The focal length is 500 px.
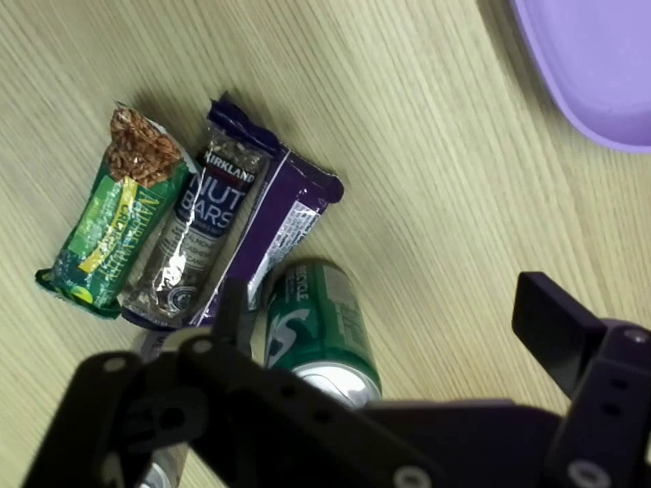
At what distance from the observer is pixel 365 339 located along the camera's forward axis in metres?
0.249

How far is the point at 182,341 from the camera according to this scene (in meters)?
0.117

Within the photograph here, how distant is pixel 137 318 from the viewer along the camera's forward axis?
304 millimetres

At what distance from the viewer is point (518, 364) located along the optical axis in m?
0.348

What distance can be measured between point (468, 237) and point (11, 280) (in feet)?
0.954

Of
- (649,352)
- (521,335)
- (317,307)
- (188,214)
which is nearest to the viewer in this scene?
(649,352)

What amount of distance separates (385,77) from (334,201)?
72mm

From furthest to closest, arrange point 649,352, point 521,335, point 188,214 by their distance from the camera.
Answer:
point 188,214 → point 521,335 → point 649,352

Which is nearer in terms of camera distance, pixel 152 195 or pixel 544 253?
pixel 152 195

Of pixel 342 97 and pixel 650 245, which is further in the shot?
pixel 650 245

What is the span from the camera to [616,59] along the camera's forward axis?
10.77 inches

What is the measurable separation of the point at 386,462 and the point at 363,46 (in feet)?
0.769

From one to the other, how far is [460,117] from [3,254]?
28.8 cm

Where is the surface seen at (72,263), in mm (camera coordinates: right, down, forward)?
(-144, 11, 274)

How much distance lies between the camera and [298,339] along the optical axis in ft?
0.757

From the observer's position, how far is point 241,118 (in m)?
0.265

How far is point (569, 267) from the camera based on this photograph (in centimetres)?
32.1

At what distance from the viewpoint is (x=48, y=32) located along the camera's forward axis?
0.829 feet

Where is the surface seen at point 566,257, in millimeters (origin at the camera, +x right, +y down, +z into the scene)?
(147, 8, 318)

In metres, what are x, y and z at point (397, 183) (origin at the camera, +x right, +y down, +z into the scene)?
(0.041, -0.035, 0.294)

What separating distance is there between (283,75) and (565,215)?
0.185 m

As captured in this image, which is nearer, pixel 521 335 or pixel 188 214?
pixel 521 335

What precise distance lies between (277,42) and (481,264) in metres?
0.180
